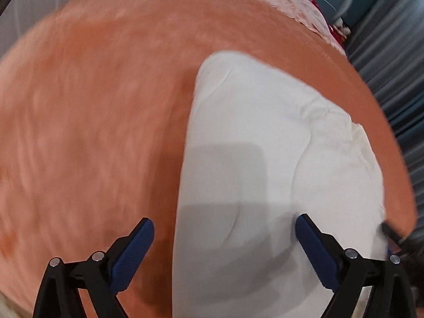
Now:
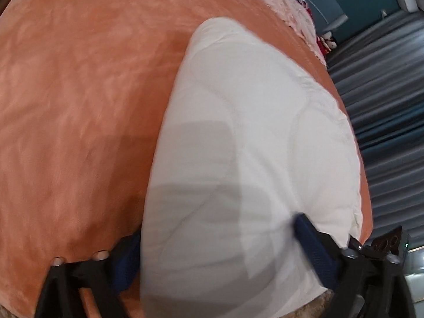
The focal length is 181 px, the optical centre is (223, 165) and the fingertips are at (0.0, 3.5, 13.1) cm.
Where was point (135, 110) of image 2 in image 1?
[157, 165]
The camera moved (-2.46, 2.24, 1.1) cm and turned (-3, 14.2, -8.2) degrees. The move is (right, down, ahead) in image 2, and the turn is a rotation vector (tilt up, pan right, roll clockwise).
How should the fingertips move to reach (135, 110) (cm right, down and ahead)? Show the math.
Match in image 1: (157, 165)
Lens distortion: too large to triangulate
Depth ~ 11.6 cm
Right of the camera ~ -6.5 cm
Down from the camera ~ -4.0 cm
From the fingertips = (right, down, depth) - fingertips = (-6.5, -4.0, 11.6) - (0.0, 3.5, 13.1) = (-6.5, -7.5, -1.5) cm
Is that point where the fingertips would close? no
